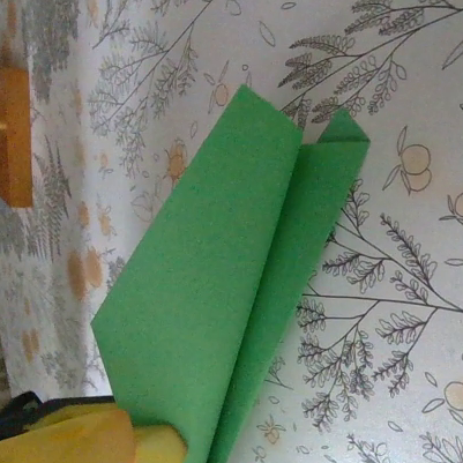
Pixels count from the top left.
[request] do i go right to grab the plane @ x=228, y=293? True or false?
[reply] false
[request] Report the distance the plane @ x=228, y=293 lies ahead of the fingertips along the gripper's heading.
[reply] It's 6.6 cm.
